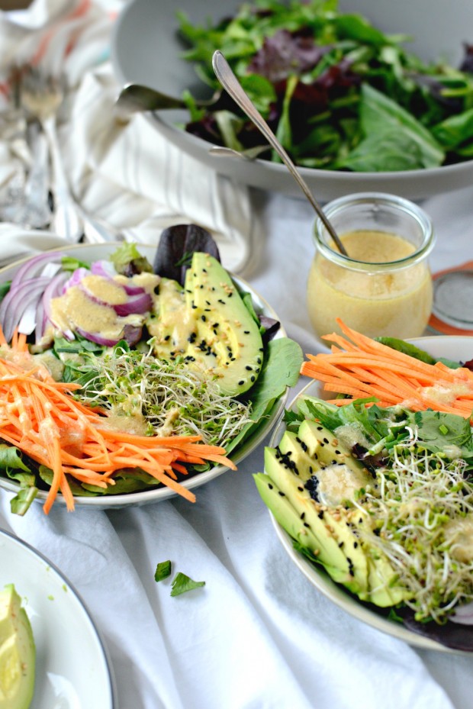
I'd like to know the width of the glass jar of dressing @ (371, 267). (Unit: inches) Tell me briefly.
roughly 2.6 inches
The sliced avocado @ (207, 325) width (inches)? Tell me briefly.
I'd estimate 2.0 inches.
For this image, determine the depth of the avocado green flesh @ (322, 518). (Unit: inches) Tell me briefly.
Around 18.4 inches.
